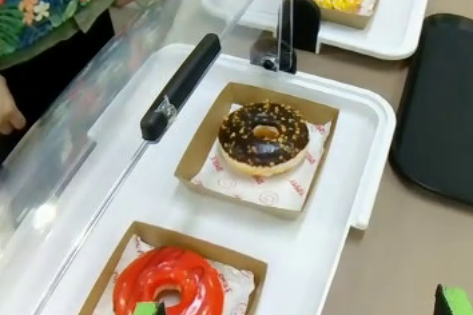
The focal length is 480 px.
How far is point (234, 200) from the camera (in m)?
0.456
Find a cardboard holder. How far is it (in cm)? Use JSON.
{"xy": [235, 94], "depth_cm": 54.4}
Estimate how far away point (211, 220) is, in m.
0.462
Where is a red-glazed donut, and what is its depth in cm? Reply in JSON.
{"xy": [162, 270], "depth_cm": 38.9}
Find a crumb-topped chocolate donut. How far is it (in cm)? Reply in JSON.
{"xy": [262, 139], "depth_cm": 49.5}
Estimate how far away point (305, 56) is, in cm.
62.4
